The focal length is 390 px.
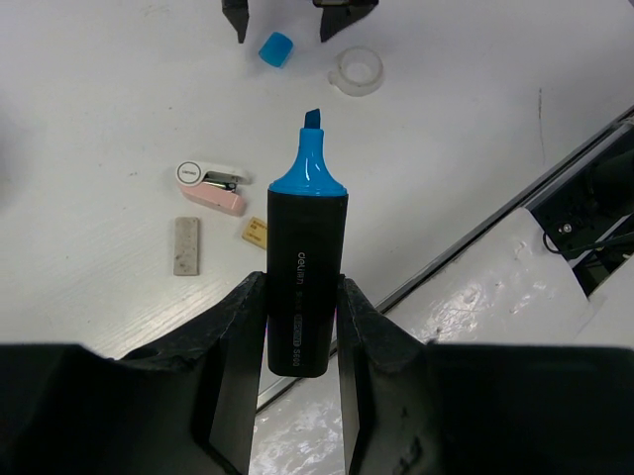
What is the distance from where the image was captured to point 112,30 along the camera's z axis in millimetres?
393

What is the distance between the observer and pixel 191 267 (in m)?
0.353

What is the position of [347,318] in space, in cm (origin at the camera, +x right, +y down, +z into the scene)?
(0.8, 2.0, 10.3)

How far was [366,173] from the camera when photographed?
0.411m

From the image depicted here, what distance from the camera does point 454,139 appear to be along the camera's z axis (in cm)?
43.8

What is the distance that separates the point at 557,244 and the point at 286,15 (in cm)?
39.2

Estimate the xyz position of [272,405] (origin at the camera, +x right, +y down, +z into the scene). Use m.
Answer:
(-0.040, 0.147, 0.347)

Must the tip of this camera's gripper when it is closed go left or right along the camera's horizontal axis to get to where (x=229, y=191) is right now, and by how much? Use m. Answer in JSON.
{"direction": "left", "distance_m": 0.076}

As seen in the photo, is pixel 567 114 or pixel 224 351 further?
pixel 567 114

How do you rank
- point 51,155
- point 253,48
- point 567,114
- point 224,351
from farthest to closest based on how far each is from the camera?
point 567,114
point 253,48
point 51,155
point 224,351

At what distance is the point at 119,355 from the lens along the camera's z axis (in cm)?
33.8

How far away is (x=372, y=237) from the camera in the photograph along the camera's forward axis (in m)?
0.399

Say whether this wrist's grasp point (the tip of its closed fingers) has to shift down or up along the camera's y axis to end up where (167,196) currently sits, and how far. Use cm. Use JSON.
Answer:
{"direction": "up", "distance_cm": 5.9}

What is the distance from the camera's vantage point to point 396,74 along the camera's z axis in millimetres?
440

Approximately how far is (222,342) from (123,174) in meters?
0.341

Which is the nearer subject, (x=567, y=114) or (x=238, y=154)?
(x=238, y=154)

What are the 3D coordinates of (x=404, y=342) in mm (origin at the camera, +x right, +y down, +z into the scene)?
(19, 22, 83)

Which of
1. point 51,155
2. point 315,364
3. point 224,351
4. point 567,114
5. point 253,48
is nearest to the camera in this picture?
point 224,351

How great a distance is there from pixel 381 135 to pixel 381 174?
4.6cm

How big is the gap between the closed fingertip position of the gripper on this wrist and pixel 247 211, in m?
0.245

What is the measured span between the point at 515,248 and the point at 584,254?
94 mm

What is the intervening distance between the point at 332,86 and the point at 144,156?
0.209 m

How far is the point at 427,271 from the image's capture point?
40.3cm

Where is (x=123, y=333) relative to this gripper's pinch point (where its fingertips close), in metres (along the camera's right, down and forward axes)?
(-0.166, 0.066, 0.193)

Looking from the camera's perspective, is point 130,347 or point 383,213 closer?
point 130,347

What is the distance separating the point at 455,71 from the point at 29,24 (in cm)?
45.3

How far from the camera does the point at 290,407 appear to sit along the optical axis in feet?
1.145
